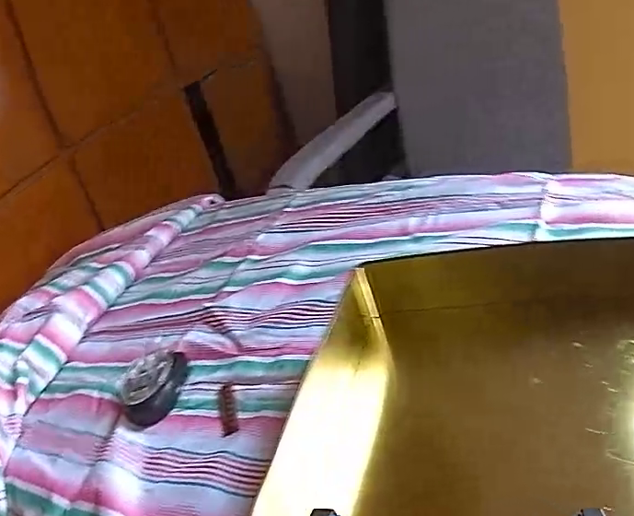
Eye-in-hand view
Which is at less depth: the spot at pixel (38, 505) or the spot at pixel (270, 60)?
The spot at pixel (38, 505)
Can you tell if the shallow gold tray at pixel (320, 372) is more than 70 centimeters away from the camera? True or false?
False
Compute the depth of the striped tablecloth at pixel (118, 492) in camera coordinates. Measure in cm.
Roughly 38.5 centimeters
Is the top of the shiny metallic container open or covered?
Its top is open, with the inside in view.
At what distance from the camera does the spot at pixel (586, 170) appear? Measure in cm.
Roughly 104.1 centimeters
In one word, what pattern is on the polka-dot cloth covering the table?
Stripes
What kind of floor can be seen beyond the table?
The floor is covered in orange-brown tiles.
